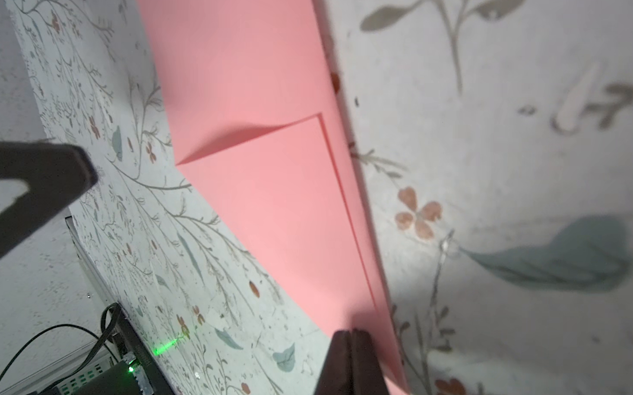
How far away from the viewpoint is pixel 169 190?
7.07 inches

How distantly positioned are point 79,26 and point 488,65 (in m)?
0.254

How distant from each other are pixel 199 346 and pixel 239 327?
84 millimetres

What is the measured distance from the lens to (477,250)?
0.060 meters

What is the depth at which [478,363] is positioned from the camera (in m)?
0.069

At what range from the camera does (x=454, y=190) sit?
6.0cm

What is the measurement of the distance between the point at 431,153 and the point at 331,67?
33 mm

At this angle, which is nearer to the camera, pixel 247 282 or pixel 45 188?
pixel 45 188

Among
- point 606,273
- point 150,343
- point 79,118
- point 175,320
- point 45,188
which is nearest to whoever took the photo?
point 606,273

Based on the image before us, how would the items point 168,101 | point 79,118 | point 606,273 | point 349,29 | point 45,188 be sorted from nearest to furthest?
point 606,273, point 349,29, point 45,188, point 168,101, point 79,118

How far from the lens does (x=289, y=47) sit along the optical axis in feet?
0.263

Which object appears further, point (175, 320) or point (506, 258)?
point (175, 320)

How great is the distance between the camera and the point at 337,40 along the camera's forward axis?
0.070 metres

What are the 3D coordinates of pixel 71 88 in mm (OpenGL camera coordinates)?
(-199, 86, -265)

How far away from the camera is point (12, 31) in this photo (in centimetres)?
40.4

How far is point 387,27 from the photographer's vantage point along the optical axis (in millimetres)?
60

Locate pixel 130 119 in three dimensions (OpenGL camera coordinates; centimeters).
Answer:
(-11.0, 4.5, -18.9)

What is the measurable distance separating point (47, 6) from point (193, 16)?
8.83 inches

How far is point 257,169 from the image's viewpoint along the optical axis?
0.108 meters

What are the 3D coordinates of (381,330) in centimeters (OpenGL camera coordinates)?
(2.0, -3.8, -8.8)

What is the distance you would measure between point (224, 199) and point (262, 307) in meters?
0.050

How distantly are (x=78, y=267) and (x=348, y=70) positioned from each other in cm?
69.0

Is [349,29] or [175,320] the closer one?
[349,29]
